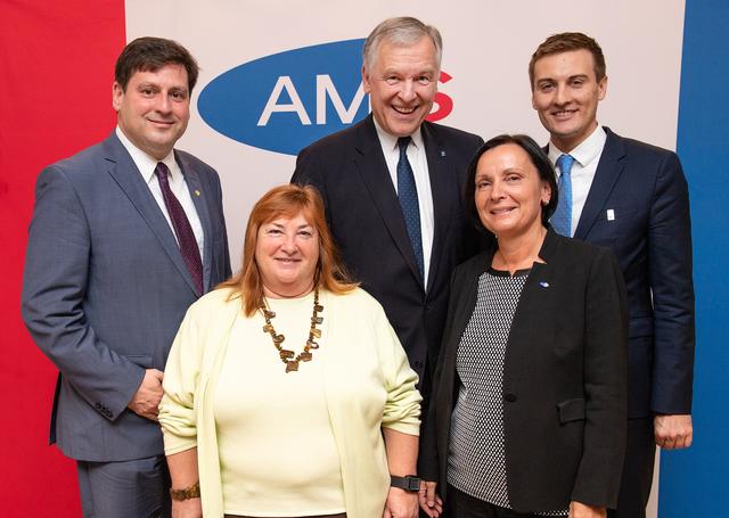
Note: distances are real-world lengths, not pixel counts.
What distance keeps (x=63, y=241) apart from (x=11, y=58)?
6.99 ft

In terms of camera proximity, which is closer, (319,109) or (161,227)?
(161,227)

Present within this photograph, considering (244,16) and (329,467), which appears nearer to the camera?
(329,467)

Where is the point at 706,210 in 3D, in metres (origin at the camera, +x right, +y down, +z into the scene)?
(1.60, -0.23, 3.17)

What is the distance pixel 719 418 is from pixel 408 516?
1981 millimetres

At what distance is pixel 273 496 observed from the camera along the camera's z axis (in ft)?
5.98

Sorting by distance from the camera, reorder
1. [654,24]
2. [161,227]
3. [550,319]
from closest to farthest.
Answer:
[550,319]
[161,227]
[654,24]

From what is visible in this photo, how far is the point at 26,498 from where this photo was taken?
362cm

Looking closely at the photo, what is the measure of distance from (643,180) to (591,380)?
72 centimetres

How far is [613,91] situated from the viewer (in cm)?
318

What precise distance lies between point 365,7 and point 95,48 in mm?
1443

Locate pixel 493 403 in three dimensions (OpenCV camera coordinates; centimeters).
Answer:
(34, 38, 178)

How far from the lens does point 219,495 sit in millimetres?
1825

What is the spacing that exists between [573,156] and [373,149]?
66cm

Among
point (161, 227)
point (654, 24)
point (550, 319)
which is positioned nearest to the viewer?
point (550, 319)

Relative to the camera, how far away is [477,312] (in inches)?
74.5

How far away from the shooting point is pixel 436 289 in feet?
7.25

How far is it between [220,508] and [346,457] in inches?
14.5

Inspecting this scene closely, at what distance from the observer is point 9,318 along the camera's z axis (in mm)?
3584

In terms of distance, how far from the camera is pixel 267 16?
345 cm

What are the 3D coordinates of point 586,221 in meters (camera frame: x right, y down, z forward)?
(0.68, -0.12, 2.10)

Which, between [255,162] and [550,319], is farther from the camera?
[255,162]

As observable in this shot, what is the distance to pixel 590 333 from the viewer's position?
5.65 ft
